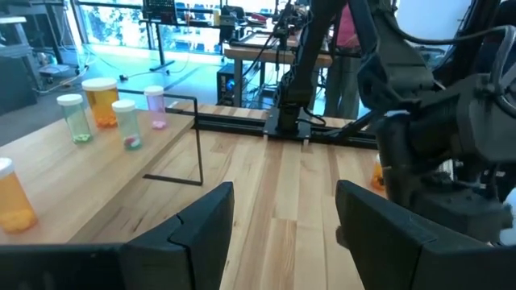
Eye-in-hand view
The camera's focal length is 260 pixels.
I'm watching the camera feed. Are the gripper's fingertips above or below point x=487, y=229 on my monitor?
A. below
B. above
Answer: B
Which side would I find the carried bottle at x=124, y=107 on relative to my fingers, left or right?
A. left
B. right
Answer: A
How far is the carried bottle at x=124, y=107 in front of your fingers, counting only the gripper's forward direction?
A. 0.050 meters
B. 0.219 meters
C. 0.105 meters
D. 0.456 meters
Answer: B
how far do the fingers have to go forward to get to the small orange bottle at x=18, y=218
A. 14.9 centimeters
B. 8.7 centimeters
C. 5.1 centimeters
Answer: B
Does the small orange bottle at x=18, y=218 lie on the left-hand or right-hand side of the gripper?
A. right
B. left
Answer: B
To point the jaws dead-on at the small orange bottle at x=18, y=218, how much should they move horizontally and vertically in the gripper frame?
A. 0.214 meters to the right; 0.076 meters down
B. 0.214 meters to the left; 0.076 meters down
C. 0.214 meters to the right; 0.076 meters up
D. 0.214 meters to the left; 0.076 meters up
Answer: B
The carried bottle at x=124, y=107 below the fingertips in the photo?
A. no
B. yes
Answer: A
